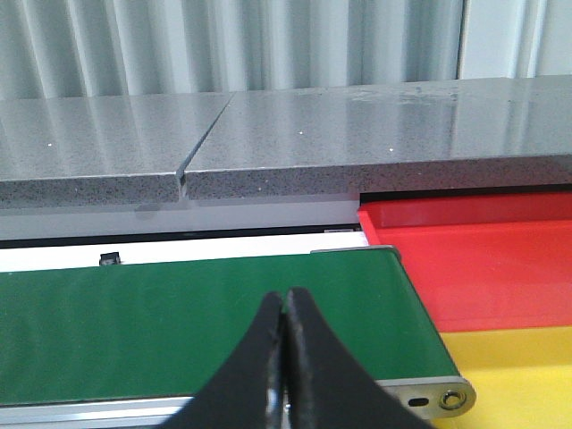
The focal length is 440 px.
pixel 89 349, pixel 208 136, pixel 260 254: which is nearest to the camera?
pixel 89 349

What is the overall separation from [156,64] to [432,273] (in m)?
0.88

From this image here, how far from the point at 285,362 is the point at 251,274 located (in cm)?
27.6

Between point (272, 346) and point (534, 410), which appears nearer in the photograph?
point (272, 346)

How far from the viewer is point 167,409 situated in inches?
10.00

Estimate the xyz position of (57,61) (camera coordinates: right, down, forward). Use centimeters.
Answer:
(-55.1, -34.8, 108.2)

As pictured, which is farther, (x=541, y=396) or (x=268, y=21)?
(x=268, y=21)

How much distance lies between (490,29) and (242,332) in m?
0.99

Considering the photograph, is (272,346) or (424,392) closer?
(272,346)

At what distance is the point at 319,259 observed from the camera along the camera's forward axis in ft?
1.24

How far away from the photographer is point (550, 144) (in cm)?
55.9

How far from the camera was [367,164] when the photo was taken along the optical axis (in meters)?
0.53

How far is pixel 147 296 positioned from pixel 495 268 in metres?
0.36

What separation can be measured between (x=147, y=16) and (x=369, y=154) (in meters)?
0.75

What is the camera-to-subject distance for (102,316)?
0.32 metres

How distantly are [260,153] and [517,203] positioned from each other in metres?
0.33

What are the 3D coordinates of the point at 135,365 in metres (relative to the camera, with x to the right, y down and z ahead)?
(-0.093, 0.101, 0.277)

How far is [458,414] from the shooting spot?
256 mm

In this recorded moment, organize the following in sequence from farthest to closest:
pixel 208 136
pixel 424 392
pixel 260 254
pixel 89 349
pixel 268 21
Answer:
1. pixel 268 21
2. pixel 208 136
3. pixel 260 254
4. pixel 89 349
5. pixel 424 392

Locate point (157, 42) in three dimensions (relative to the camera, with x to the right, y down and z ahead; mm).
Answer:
(-302, -387, 1062)

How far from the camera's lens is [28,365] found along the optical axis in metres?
0.28

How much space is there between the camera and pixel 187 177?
53.2 cm

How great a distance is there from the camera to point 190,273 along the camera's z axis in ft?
1.22
